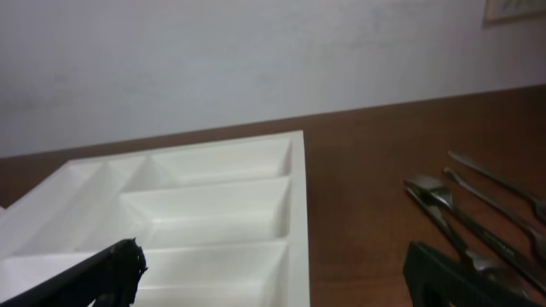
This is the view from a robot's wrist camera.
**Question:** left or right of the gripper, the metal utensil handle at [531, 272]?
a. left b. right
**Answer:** b.

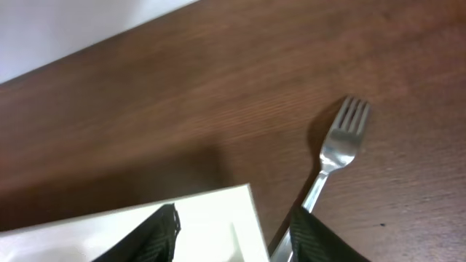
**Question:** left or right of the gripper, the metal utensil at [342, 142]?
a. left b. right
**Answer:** b.

